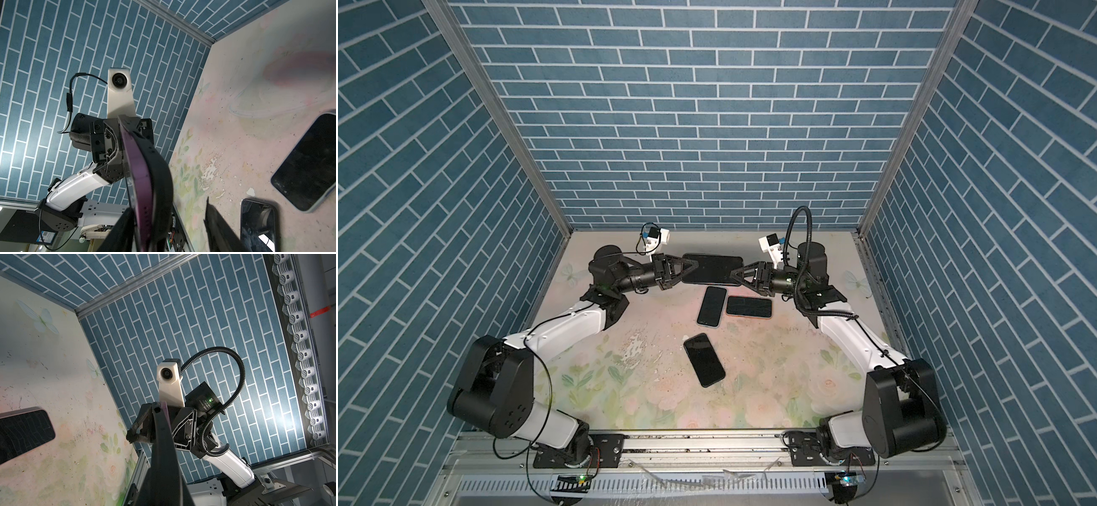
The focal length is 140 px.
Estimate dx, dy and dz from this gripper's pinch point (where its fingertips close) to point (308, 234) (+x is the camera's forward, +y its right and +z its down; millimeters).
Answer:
(123, 222, 106)

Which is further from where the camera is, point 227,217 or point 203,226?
point 203,226

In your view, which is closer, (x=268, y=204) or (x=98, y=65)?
(x=268, y=204)

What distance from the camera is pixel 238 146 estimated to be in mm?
388

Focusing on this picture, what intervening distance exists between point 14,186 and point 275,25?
1172mm

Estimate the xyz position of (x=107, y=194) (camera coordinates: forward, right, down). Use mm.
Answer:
(791, -342, 364)

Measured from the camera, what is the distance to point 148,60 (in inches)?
28.01

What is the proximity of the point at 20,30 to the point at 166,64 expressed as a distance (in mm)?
591

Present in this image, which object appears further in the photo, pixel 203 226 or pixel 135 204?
pixel 203 226

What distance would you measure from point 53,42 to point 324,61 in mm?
856

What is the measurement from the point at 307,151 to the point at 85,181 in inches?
17.29

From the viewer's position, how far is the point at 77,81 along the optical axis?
643 mm

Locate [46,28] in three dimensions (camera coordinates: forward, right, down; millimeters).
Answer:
(582, -486, -363)

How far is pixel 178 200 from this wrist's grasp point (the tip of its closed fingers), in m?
0.550

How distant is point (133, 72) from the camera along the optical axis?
703 mm

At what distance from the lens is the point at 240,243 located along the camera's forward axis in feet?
0.199

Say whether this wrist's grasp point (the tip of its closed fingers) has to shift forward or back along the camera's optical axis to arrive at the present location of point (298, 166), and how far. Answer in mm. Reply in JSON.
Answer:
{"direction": "forward", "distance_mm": 153}

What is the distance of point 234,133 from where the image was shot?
0.415m

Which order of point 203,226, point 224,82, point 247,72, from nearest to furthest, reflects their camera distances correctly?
point 203,226 → point 247,72 → point 224,82

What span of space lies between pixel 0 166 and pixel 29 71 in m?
0.421

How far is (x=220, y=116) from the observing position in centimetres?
49.9

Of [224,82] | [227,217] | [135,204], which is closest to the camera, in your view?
[135,204]

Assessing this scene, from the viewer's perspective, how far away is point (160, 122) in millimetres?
790

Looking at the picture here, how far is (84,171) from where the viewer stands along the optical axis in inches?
13.22

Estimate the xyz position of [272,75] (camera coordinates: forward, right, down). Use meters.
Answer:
(0.362, 0.263, -0.119)

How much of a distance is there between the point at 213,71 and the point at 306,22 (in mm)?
327

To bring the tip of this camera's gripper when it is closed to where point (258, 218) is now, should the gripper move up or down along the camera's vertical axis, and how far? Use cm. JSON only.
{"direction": "down", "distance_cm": 12.1}
